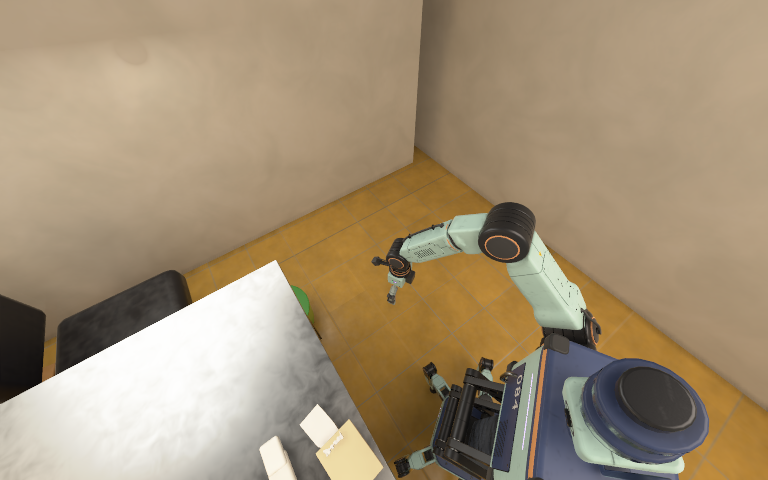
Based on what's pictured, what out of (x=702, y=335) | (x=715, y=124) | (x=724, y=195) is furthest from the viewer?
(x=702, y=335)

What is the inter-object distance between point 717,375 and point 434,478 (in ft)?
5.80

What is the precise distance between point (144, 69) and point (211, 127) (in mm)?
366

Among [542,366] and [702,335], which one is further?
[702,335]

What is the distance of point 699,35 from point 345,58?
1.70 m

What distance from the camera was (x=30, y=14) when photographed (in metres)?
1.03

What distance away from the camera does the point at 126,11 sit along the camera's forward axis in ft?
3.78

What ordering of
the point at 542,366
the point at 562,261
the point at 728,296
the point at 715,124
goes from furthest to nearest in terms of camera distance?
the point at 562,261
the point at 728,296
the point at 715,124
the point at 542,366

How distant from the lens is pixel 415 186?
2.67 meters

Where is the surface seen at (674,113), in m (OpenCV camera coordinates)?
(1.321, -0.575, 1.254)

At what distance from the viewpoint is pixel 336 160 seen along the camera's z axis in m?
2.30

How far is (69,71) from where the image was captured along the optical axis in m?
1.17

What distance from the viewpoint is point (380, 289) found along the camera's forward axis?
2.03 m

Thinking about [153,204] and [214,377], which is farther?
[153,204]

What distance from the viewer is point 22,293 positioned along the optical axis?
1610 mm

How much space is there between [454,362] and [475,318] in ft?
1.10

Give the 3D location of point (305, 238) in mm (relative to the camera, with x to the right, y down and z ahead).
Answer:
(-665, -13, 2335)

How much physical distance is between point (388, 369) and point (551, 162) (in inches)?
67.71

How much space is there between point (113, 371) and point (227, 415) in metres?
0.46

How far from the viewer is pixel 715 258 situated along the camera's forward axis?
54.28 inches

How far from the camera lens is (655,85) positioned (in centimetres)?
126.1

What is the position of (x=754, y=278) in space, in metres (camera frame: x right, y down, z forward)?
(1.741, 0.181, 1.296)

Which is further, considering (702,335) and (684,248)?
(702,335)
